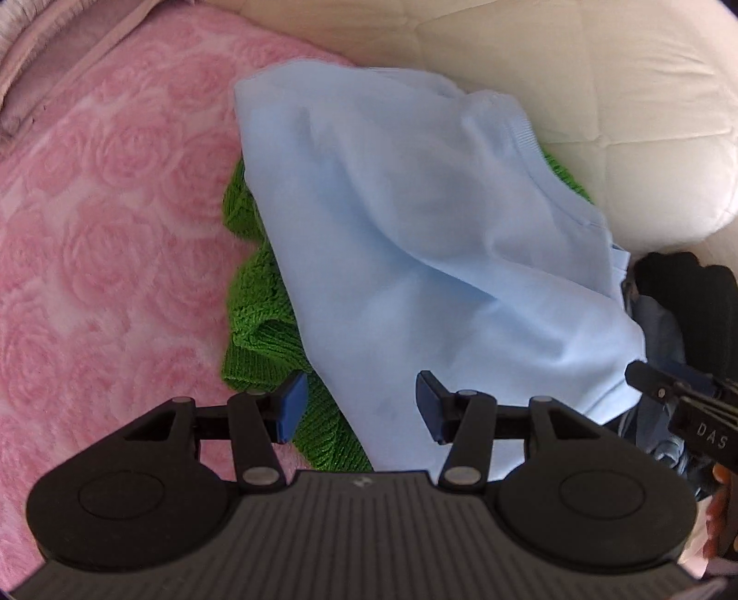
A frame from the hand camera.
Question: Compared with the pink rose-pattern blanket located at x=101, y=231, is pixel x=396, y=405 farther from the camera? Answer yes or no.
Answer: No.

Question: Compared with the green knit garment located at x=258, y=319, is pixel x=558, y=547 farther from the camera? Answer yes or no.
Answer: No.

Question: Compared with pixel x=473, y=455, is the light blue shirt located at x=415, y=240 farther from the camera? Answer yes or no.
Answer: Yes.

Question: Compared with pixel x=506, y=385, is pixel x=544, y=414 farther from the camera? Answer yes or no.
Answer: No.

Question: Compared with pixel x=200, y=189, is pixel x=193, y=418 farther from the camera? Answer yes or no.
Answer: No.

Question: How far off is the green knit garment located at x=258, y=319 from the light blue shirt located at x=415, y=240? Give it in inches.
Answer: Around 4.2in.

